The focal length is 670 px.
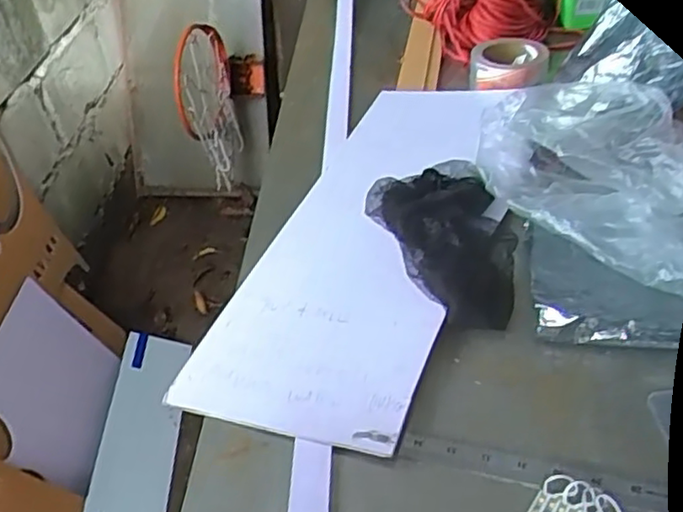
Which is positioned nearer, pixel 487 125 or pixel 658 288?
pixel 658 288

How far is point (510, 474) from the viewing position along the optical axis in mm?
478

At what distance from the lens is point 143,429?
147.5 centimetres

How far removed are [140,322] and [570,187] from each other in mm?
1289

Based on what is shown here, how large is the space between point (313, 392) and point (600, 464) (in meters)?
0.220

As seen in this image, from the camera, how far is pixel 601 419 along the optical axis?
0.509 m

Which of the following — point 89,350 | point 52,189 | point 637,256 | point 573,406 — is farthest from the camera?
point 52,189

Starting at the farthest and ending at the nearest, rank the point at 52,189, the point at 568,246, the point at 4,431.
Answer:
the point at 52,189, the point at 4,431, the point at 568,246

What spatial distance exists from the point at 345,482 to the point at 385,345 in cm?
12.4

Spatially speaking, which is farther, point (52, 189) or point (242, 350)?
point (52, 189)

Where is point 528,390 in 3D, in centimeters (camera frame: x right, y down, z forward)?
(15.0, 10.7, 53.8)

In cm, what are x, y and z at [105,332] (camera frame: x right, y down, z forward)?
(-56.4, 18.2, 161.1)

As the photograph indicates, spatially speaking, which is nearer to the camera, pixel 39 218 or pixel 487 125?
pixel 487 125

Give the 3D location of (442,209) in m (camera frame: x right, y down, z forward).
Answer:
(0.094, -0.043, 0.625)

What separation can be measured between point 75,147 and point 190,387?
1395mm

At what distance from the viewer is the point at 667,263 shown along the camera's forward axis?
54.7cm

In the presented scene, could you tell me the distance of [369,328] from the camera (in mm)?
586

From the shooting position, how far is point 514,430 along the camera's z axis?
1.653 ft

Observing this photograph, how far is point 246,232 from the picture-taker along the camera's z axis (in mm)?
2027

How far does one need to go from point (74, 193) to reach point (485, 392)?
59.34 inches

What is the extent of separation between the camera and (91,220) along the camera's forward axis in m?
1.814

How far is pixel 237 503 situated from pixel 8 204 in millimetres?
1187

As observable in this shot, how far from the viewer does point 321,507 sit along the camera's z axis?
476 mm
